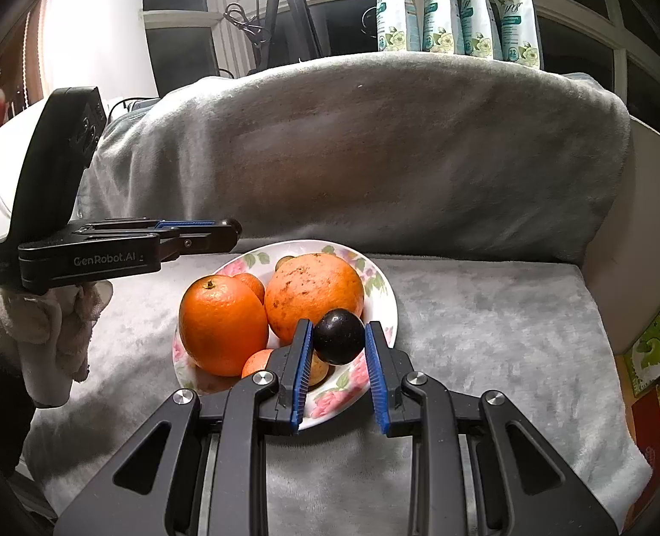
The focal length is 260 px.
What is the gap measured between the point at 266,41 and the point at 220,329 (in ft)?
1.067

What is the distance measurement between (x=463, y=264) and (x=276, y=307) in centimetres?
17.9

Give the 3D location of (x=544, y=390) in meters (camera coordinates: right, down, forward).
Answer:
(0.151, 0.089, 0.125)

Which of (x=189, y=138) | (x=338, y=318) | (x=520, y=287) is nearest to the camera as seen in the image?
(x=338, y=318)

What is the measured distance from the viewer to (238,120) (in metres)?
0.202

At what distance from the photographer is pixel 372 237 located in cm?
26.1

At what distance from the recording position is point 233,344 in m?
0.148

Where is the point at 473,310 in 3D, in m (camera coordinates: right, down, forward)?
(0.119, 0.036, 0.194)

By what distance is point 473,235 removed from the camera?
22.4 centimetres

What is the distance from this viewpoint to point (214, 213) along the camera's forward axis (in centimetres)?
28.6

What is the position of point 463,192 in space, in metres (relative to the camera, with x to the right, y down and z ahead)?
(0.115, -0.064, 0.200)

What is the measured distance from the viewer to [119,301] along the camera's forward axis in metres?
0.277

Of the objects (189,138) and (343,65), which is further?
(189,138)

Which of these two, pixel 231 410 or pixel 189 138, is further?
pixel 189 138

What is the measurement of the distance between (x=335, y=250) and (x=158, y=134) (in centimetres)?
24.8

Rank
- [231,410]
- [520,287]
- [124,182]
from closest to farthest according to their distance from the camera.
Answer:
1. [231,410]
2. [520,287]
3. [124,182]

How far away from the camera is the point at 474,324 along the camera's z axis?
0.603ft

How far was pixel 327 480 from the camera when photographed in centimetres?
12.0

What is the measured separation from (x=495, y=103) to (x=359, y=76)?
10.7 centimetres

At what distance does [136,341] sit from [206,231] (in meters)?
0.181

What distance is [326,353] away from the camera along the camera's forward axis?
117mm

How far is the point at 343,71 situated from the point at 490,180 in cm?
15.0
